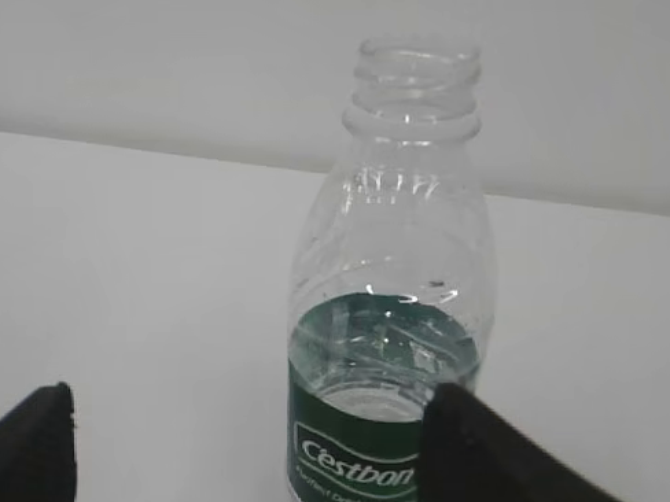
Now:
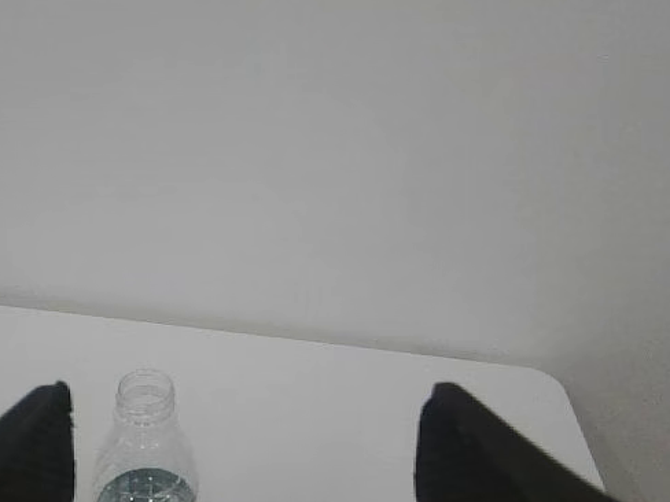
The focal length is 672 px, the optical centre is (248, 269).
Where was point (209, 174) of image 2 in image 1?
out of view
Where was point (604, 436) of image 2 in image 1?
out of view
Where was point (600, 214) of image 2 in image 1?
out of view
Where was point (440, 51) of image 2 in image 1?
out of view
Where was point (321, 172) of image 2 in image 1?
out of view
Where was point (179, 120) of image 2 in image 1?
out of view
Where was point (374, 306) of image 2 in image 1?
out of view
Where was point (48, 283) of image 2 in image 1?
[233, 123]
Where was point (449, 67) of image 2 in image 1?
out of view
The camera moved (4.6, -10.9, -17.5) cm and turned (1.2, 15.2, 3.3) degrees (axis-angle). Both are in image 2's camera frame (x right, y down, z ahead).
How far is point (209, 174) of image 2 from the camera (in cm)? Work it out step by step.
Match in image 1: out of view, so can't triangulate
Depth ≈ 57.5 cm
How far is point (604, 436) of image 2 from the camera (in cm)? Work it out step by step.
Match in image 1: out of view, so can't triangulate
Depth ≈ 70.4 cm
